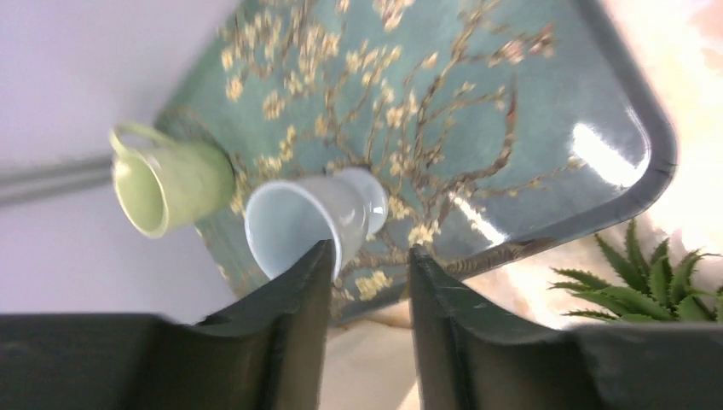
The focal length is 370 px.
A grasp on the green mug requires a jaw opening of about 11.1 cm.
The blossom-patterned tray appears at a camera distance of 26.6 cm.
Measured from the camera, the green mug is 34.6 cm away.
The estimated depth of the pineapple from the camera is 20.1 cm.
